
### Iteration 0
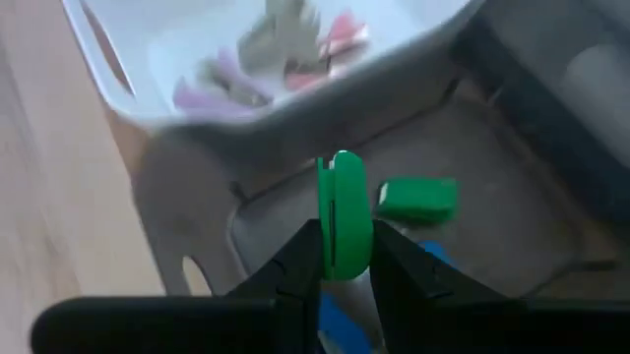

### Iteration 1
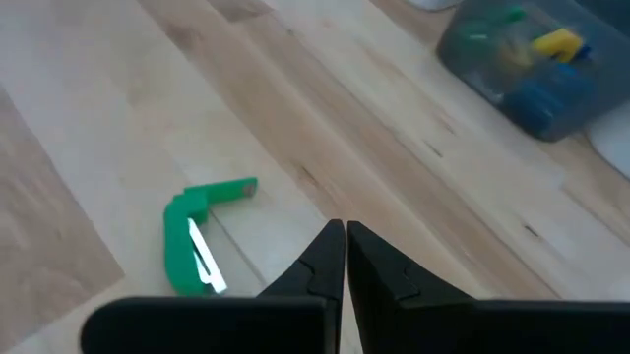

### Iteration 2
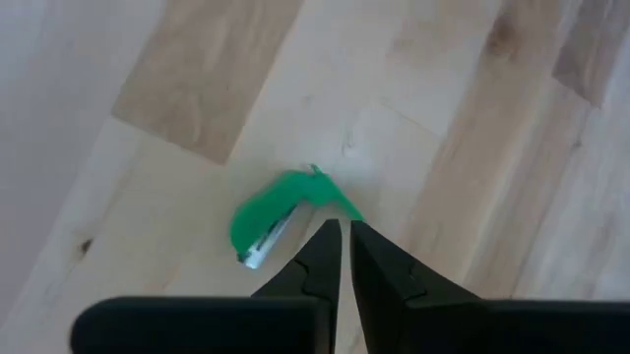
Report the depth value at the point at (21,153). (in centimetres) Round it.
I'd say 11 cm.
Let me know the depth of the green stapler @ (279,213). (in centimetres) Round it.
Looks like 13 cm.
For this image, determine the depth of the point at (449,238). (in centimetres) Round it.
About 16 cm from the camera.
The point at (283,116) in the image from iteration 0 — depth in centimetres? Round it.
14 cm, roughly.
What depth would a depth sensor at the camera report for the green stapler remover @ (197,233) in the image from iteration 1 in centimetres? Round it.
Close to 13 cm.
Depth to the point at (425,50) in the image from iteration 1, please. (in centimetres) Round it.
Its depth is about 27 cm.
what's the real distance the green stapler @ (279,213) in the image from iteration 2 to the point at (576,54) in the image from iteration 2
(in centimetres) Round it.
It's about 18 cm.
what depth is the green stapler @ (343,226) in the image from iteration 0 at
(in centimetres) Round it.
Maybe 9 cm.
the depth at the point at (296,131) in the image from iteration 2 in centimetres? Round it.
It's about 14 cm away.
